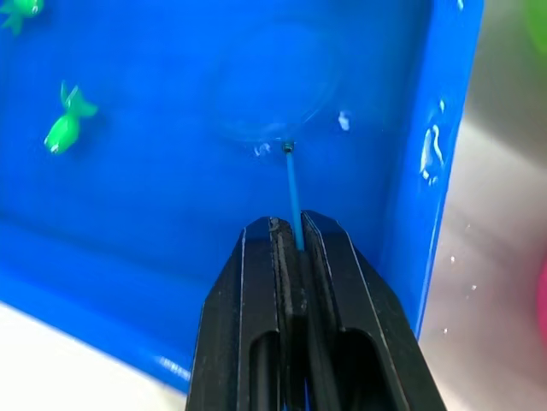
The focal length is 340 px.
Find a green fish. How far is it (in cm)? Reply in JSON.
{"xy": [61, 137], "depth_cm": 17.7}
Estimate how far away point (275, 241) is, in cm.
7.4
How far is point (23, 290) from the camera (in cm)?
11.8
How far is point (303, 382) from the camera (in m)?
0.06
